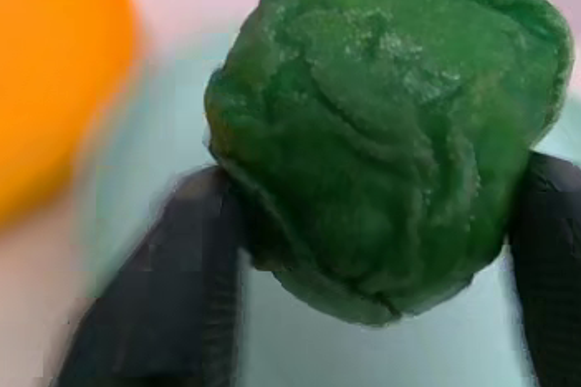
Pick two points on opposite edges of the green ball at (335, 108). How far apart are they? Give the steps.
Real size ≈ 4.2 cm
Opposite edges: (225, 61), (517, 186)
Apparent size = √((517 - 225)² + (186 - 61)²) = 318 px
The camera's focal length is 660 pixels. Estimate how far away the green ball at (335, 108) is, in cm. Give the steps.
Depth = focal length × real size / apparent size = 660 × 4.2 / 318 = 8.7 cm
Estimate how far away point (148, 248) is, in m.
0.071
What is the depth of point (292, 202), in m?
0.083
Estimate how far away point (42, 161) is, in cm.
18.3
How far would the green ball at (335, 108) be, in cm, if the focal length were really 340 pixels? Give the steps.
Depth = focal length × real size / apparent size = 340 × 4.2 / 318 = 4.5 cm
